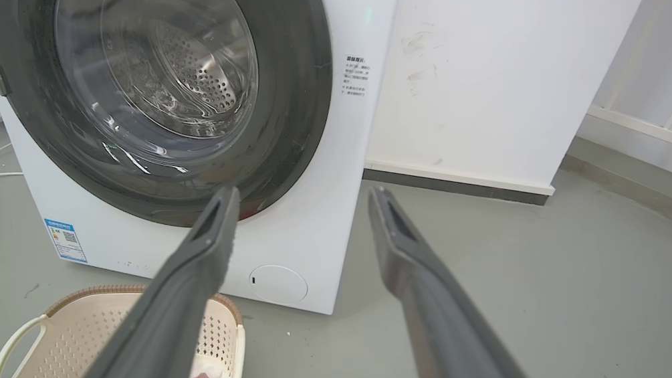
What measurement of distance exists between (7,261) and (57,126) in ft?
1.57

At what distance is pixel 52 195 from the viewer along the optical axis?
0.56 meters

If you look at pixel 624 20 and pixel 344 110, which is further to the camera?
pixel 624 20

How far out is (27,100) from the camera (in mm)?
426

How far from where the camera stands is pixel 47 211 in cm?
58.1

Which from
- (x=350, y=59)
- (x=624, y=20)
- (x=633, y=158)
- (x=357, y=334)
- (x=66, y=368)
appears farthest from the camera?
(x=633, y=158)

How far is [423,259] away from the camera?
0.08m

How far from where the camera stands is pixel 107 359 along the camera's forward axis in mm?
57

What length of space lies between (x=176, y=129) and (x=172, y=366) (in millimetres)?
535

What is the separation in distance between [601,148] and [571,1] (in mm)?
904

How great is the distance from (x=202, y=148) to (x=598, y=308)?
3.123ft

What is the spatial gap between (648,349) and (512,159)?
0.57 metres

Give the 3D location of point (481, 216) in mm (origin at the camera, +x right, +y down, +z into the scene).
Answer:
(444, 84, 1088)

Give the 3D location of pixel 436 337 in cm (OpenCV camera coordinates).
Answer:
(2.0, 3.0, 7.0)

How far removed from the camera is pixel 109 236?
60.2 cm

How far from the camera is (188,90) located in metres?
0.49

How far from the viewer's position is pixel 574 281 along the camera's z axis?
2.963 ft

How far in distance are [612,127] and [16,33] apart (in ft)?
6.24

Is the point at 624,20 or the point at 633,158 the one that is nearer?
the point at 624,20

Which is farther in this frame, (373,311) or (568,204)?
(568,204)

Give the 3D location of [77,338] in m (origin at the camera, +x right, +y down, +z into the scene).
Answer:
(-0.415, 0.242, 0.487)

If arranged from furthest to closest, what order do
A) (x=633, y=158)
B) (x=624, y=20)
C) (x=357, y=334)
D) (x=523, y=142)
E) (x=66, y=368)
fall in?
(x=633, y=158), (x=523, y=142), (x=624, y=20), (x=357, y=334), (x=66, y=368)

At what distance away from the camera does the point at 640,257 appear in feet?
3.37
